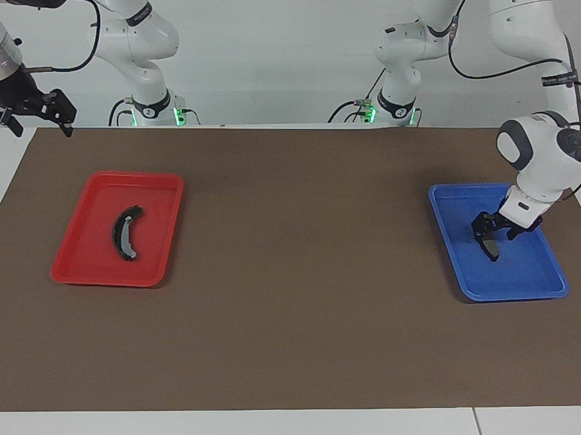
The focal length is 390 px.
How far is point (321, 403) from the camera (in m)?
0.79
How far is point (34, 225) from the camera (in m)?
1.02
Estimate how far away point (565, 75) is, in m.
0.79
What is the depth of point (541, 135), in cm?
76.0
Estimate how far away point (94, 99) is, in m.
1.87
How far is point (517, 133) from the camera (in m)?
0.80
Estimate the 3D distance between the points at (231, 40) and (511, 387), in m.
1.53
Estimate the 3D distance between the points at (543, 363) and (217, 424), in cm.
69.7
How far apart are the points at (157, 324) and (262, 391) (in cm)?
27.3
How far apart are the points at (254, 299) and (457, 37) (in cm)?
92.7
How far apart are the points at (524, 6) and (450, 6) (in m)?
0.28
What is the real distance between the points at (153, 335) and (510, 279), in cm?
84.9
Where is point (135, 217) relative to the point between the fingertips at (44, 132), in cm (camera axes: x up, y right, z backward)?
-17.0, 6.9, -28.2
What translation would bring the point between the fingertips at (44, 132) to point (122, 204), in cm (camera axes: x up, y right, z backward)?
-13.7, 2.0, -32.2
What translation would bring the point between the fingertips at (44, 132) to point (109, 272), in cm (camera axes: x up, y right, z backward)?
-29.8, 3.6, -20.3
